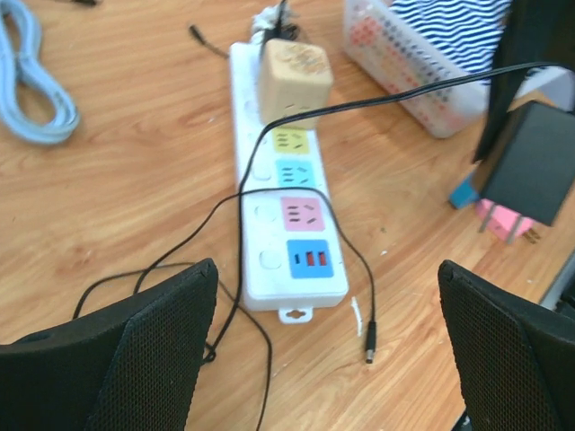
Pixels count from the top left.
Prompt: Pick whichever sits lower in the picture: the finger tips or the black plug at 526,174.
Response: The finger tips.

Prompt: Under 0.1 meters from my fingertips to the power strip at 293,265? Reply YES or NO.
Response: NO.

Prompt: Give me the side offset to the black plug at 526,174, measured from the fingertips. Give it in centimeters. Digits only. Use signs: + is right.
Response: 7.9

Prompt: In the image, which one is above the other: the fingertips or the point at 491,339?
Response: The fingertips.

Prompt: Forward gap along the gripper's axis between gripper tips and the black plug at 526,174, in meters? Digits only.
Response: 0.032

